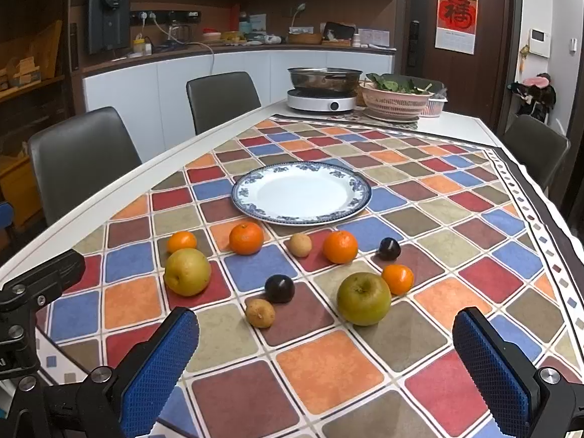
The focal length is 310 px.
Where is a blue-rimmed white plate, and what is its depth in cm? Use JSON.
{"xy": [297, 194], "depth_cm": 48.9}
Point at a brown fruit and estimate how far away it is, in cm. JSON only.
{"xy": [261, 314], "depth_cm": 25.6}
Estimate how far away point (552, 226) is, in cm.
44.4
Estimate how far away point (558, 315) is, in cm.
27.3
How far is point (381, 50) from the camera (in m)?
1.916
